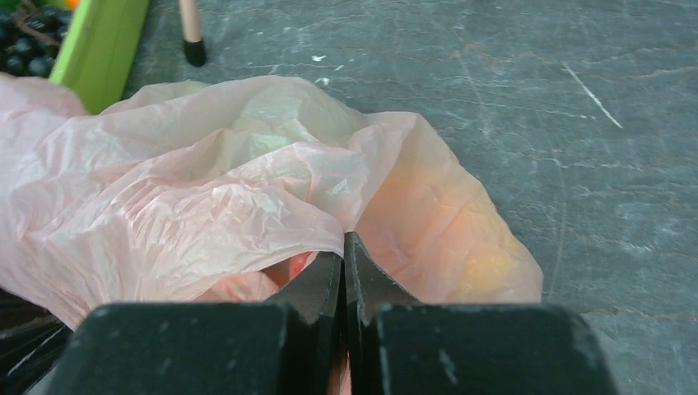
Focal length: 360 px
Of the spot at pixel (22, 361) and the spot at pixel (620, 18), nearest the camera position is the spot at pixel (22, 361).
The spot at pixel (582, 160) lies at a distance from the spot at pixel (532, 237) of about 7.4 cm.
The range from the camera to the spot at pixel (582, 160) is 27.3 cm.
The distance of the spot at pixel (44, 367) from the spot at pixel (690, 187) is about 45.2 cm.
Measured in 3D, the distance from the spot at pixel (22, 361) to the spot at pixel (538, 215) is 34.3 cm.
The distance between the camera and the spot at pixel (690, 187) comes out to 25.9 cm.
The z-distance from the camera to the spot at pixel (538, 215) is 26.7 cm.
